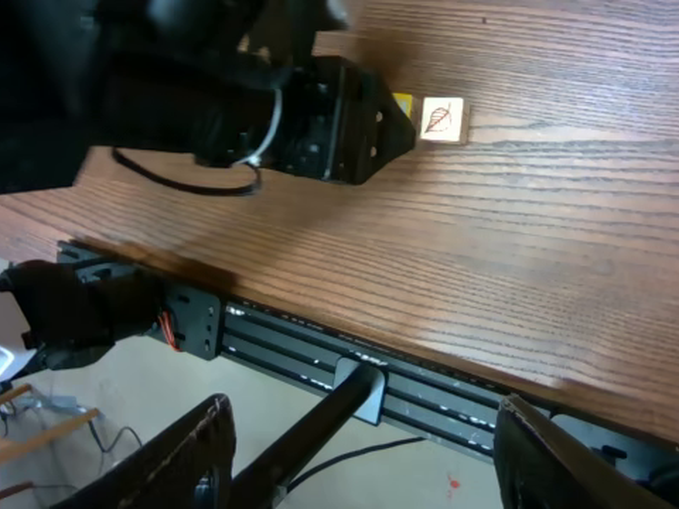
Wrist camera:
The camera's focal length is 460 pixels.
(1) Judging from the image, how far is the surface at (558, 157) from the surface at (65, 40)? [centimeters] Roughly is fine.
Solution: 30
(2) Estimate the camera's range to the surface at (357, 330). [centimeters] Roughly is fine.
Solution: 42
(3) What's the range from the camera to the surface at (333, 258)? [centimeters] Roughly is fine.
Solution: 42
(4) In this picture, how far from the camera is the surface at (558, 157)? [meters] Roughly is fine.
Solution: 0.33
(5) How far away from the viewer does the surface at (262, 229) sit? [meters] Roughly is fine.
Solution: 0.45
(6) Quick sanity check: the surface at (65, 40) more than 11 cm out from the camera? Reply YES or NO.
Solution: YES
